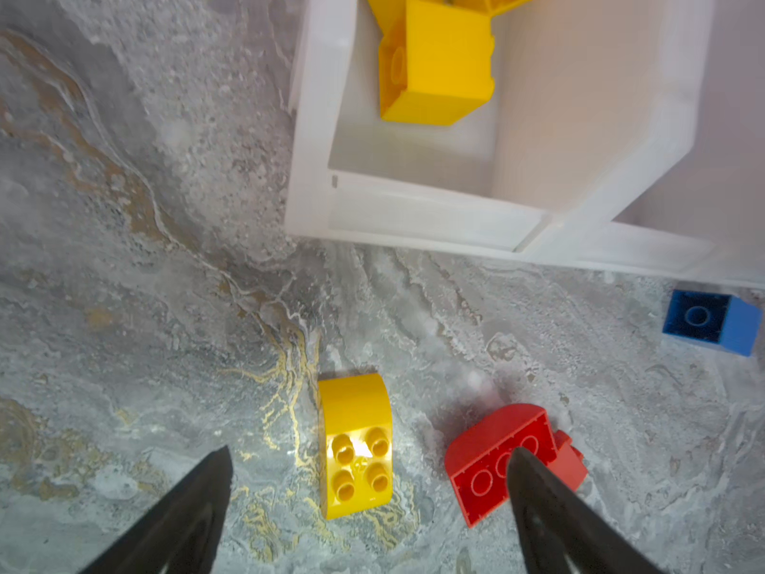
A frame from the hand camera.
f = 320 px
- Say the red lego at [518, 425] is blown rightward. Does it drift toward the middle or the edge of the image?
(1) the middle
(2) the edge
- 2
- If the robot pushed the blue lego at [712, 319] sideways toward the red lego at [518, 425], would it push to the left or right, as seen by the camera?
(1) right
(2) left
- 2
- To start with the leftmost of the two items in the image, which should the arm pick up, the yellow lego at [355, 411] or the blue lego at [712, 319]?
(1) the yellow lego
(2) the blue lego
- 1
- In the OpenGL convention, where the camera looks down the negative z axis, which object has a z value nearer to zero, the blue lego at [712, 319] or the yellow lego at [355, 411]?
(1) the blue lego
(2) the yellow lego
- 2
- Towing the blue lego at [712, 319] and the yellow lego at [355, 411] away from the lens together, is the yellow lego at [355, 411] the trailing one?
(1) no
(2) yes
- 2
